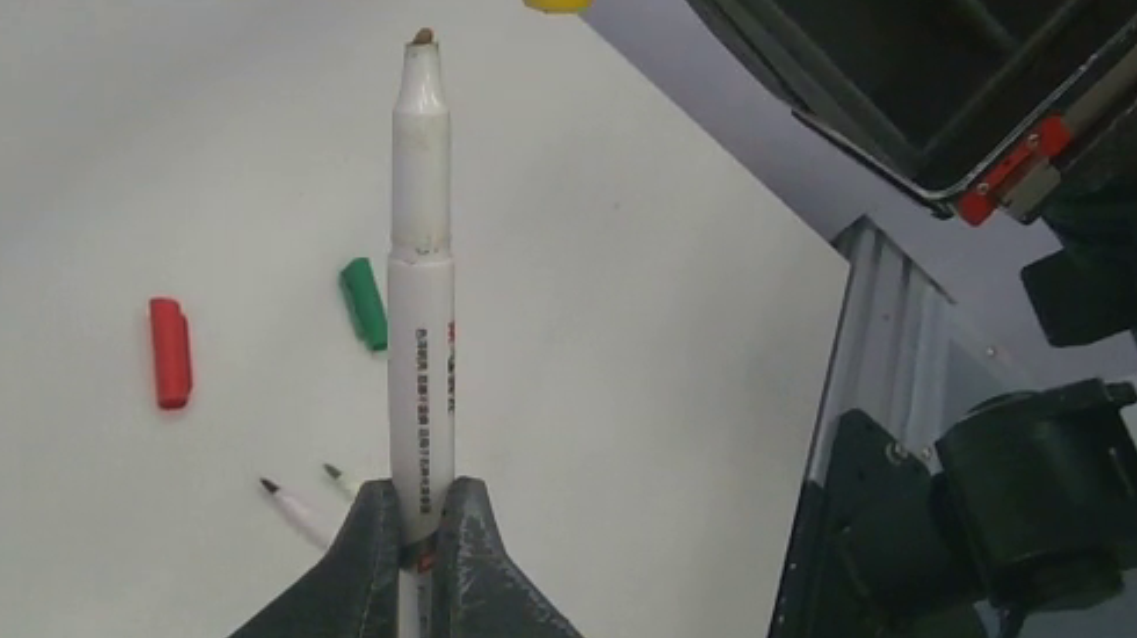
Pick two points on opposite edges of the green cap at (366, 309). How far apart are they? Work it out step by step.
Real span ~ 4.1 cm
Opposite edges: (351, 262), (379, 351)
Apparent span = sqrt((379 - 351)**2 + (351 - 262)**2) = 93 px
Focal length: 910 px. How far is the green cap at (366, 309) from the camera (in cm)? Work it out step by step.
Depth = focal length * real span / apparent span = 910 * 4.1 / 93 = 40.1 cm
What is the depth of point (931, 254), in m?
0.677
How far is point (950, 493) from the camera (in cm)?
42.2
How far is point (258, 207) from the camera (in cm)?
39.1
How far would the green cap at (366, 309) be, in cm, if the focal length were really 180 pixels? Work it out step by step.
Depth = focal length * real span / apparent span = 180 * 4.1 / 93 = 7.9 cm
